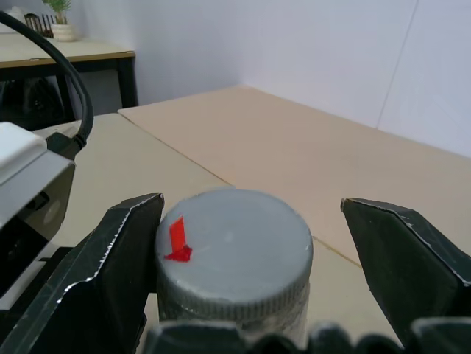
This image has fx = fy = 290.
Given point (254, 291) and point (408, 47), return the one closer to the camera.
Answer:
point (254, 291)
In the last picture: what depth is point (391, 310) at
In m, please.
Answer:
around 0.074 metres
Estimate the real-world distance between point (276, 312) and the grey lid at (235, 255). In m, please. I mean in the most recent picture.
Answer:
around 0.016 metres
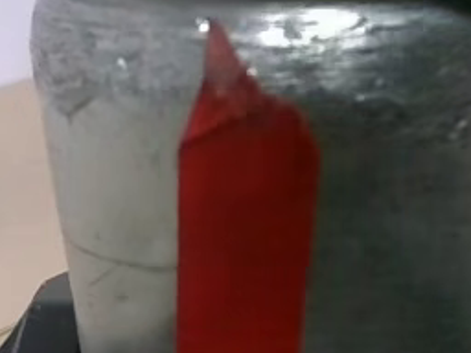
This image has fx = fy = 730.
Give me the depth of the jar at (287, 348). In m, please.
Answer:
around 0.056 metres
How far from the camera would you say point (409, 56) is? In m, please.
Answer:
around 0.054 metres
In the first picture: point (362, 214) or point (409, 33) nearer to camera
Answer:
point (362, 214)
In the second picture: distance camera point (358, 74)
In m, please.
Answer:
around 0.054 metres
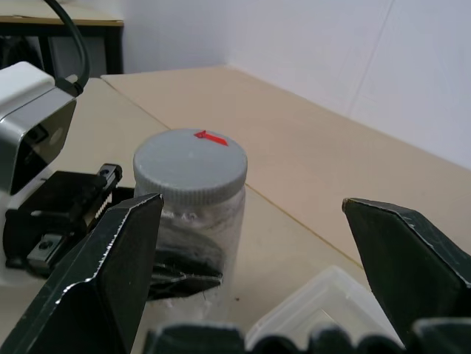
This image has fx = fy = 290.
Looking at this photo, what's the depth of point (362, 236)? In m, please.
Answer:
around 0.091 metres
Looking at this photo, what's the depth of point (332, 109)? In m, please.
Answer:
around 0.721 metres
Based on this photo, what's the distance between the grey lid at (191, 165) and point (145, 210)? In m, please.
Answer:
around 0.043 metres
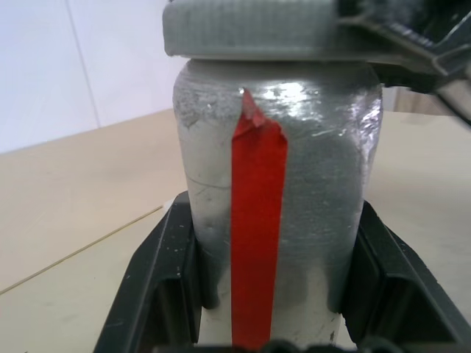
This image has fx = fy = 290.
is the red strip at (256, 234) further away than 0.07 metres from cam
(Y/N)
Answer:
N
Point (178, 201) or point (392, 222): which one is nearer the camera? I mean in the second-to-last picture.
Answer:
point (392, 222)
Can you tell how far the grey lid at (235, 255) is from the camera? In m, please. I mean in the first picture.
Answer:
around 0.073 metres
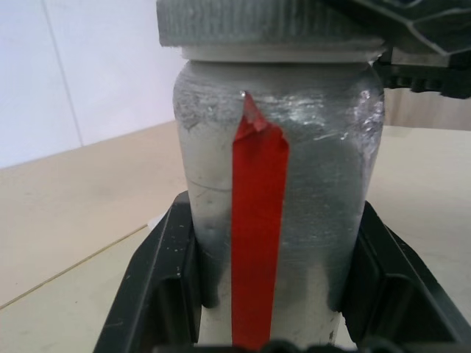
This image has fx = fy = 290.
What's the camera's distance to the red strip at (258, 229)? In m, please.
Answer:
around 0.057 metres
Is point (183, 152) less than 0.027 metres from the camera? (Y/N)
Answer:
N
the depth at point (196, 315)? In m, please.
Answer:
around 0.067 metres
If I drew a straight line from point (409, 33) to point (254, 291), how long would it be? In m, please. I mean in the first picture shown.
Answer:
around 0.671 metres
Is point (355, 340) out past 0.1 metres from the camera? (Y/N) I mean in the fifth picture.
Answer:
N
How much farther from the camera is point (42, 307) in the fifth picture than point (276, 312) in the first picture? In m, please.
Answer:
0.142 metres
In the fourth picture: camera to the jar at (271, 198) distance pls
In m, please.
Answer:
around 0.055 metres
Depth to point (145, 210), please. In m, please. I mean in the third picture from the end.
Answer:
around 0.081 metres
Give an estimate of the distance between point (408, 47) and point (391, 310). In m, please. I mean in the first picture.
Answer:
around 0.646 metres
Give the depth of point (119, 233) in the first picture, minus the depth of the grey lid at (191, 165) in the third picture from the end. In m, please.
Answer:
-0.057 metres
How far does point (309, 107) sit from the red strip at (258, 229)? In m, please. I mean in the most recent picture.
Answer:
around 0.025 metres
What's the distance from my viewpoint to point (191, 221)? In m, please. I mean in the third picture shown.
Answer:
around 0.119 metres
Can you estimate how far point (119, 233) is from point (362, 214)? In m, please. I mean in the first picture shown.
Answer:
around 0.069 metres
